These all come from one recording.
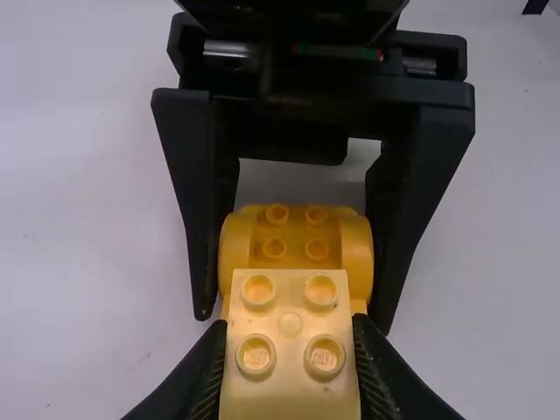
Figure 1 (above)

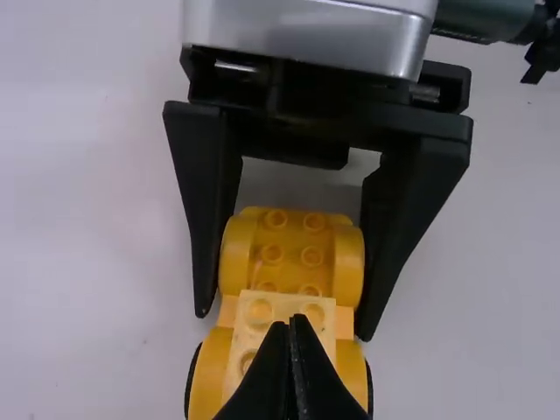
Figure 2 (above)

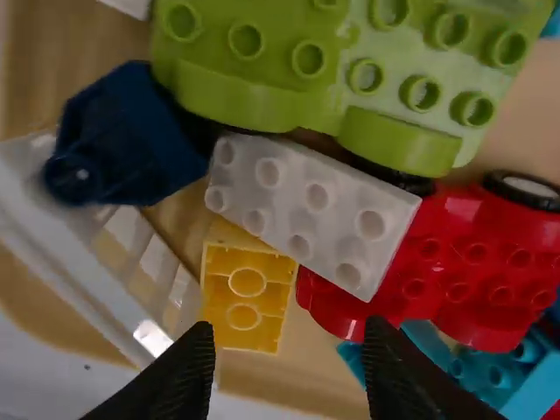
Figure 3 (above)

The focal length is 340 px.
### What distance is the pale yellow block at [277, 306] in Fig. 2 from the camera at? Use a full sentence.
Along the camera's viewing axis, the pale yellow block at [277, 306] in Fig. 2 is 11.1 cm out.

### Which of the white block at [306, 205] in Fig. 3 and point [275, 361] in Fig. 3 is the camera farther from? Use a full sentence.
Of the white block at [306, 205] in Fig. 3 and point [275, 361] in Fig. 3, the one sitting further away is point [275, 361] in Fig. 3.

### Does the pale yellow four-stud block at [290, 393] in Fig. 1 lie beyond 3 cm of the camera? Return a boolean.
True

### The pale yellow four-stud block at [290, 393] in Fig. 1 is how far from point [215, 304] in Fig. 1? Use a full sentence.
The Euclidean distance from point [215, 304] in Fig. 1 to the pale yellow four-stud block at [290, 393] in Fig. 1 measures 7.0 cm.

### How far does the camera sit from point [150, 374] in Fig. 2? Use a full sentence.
Point [150, 374] in Fig. 2 lies at roughly 13.4 cm from the camera.

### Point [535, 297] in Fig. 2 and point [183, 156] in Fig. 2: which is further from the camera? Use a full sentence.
As for point [535, 297] in Fig. 2 and point [183, 156] in Fig. 2, the farther away is point [535, 297] in Fig. 2.

